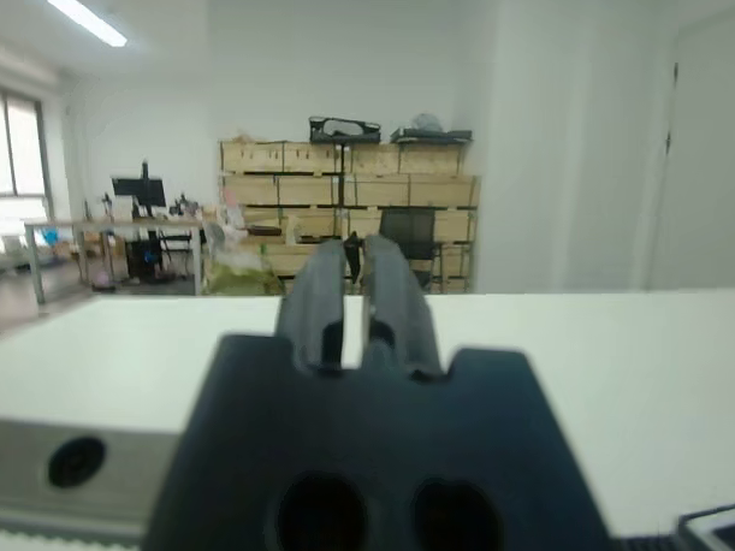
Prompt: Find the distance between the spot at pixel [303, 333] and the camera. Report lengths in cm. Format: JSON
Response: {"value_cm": 6.9}

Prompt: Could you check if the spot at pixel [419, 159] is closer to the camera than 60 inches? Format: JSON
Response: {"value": false}

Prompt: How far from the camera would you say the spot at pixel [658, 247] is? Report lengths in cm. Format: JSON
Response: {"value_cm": 234.6}

